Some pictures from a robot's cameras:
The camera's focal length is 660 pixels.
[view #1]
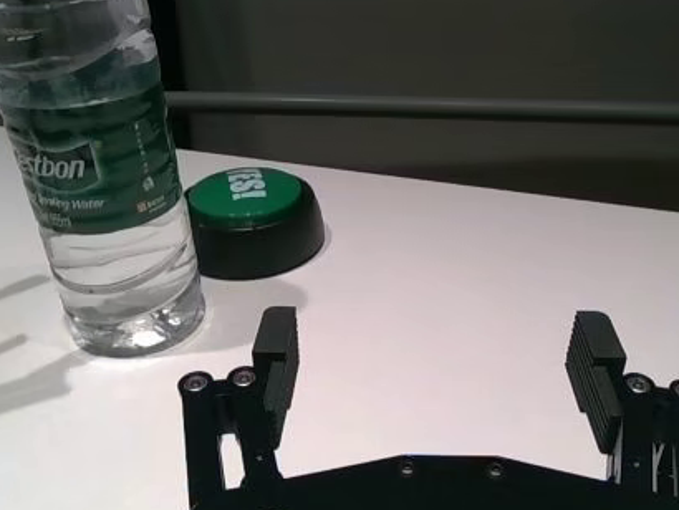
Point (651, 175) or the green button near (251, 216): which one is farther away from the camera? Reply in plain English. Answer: Comparing the green button near (251, 216) and point (651, 175), the more distant object is point (651, 175).
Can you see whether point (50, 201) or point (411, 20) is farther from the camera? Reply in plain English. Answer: Between point (50, 201) and point (411, 20), the greater distance from the camera belongs to point (411, 20).
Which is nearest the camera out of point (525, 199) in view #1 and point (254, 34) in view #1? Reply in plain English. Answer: Of point (525, 199) in view #1 and point (254, 34) in view #1, the lower depth value goes to point (525, 199) in view #1.
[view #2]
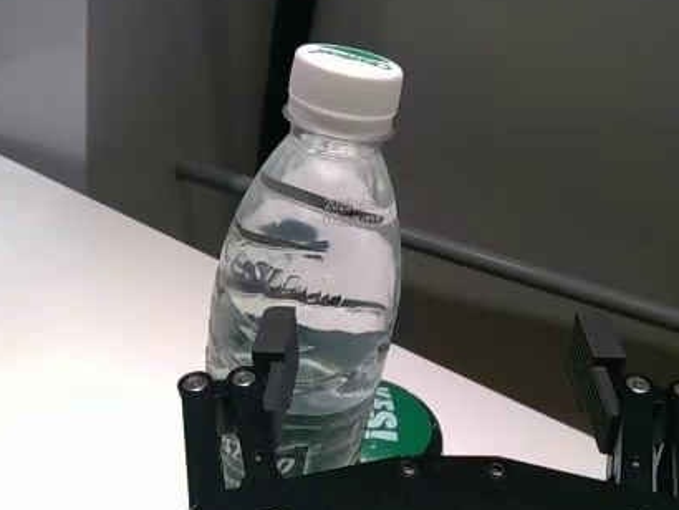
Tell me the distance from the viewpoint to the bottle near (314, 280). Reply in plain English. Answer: The bottle near (314, 280) lies at roughly 18.6 centimetres from the camera.
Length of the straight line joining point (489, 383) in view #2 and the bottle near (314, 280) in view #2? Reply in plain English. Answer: The bottle near (314, 280) in view #2 lies at a distance from point (489, 383) in view #2 of about 83.8 centimetres.
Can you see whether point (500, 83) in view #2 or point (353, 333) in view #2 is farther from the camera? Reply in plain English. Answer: Of point (500, 83) in view #2 and point (353, 333) in view #2, the one farther from the camera is point (500, 83) in view #2.
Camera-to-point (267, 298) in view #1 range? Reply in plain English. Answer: Point (267, 298) in view #1 lies at roughly 33.4 centimetres from the camera.
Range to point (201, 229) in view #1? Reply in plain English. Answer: Point (201, 229) in view #1 appears at a camera distance of 34.5 centimetres.
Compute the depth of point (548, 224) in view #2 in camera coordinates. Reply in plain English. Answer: Measured from the camera, point (548, 224) in view #2 is 82.7 centimetres away.
